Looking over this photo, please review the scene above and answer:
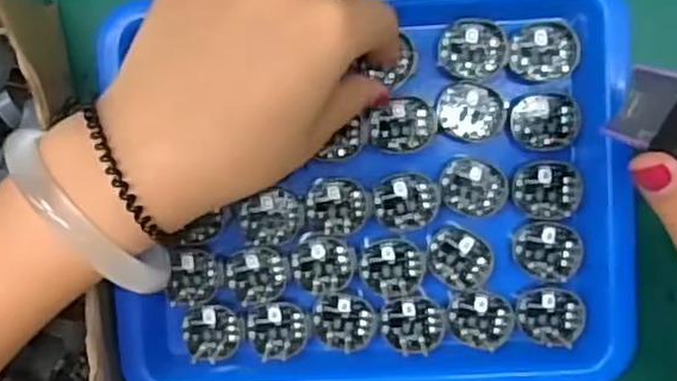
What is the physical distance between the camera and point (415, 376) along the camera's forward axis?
1.068ft

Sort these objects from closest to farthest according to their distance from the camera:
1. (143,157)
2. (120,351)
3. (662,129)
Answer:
(143,157) < (662,129) < (120,351)

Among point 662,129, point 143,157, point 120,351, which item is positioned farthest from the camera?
point 120,351

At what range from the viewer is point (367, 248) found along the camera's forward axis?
1.058 feet

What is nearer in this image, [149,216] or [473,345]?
[149,216]

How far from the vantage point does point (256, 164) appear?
23.5cm

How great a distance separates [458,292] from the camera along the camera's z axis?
1.064 feet

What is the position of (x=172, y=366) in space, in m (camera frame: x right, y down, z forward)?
(-0.072, 0.076, 0.314)

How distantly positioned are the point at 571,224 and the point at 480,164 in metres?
0.047

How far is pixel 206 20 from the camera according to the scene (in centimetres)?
22.8

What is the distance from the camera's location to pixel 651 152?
0.240 meters

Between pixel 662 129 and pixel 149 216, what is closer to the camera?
pixel 149 216

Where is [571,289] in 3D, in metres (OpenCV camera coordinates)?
(0.101, 0.043, 0.324)

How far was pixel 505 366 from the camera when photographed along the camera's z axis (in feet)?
1.057

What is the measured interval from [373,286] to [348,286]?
0.036 feet

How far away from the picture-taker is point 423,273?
32.2cm

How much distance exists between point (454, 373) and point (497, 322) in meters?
0.029

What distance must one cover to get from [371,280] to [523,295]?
6.7 centimetres

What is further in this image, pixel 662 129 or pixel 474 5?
pixel 474 5

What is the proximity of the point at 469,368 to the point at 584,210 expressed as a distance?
8.5 centimetres

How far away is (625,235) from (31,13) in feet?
0.867

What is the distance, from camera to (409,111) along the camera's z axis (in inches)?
12.54

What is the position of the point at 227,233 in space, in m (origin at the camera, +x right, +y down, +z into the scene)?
(-0.049, 0.019, 0.321)
